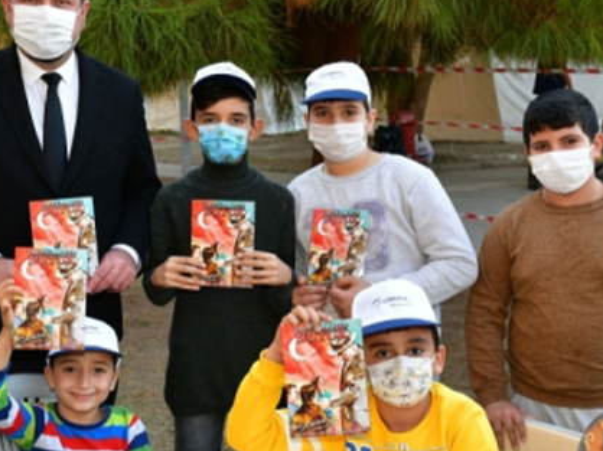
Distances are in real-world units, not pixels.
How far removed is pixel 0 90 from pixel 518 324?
1820 millimetres

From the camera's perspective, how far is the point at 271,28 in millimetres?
6075

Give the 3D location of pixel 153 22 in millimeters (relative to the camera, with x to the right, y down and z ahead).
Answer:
(-802, -1102, 5558)

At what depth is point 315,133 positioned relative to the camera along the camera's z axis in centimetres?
334

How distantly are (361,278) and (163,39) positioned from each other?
9.97ft

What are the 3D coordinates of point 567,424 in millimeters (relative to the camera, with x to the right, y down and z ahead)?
(846, 633, 3253)

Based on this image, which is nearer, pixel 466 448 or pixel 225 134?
pixel 466 448

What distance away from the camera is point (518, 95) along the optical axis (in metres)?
20.8

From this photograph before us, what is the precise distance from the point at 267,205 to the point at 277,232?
94mm

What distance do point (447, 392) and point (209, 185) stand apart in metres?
1.08

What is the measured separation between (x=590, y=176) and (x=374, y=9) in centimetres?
246

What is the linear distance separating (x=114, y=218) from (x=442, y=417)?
4.39 ft

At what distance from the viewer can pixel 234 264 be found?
3.07 meters

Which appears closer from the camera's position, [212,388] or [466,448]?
[466,448]

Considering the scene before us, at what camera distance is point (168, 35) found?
562 centimetres

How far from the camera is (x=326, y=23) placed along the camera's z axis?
21.4 ft

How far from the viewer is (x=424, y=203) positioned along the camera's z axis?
10.8 feet

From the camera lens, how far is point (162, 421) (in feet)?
20.0

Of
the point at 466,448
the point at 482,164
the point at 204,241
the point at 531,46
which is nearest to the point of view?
the point at 466,448

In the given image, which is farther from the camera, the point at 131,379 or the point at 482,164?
the point at 482,164

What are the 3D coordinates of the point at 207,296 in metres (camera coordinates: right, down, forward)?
(-0.30, 0.23, 3.27)

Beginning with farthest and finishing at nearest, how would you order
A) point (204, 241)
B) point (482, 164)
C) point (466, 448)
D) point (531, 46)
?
point (482, 164) → point (531, 46) → point (204, 241) → point (466, 448)

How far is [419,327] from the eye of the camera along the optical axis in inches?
104
